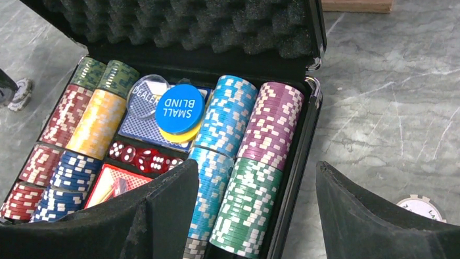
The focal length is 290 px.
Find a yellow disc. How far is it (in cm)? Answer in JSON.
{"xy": [186, 137], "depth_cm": 26.0}
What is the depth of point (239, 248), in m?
0.20
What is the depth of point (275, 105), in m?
0.23
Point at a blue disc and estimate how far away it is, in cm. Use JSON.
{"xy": [181, 106], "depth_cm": 26.6}
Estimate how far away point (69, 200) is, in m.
0.27
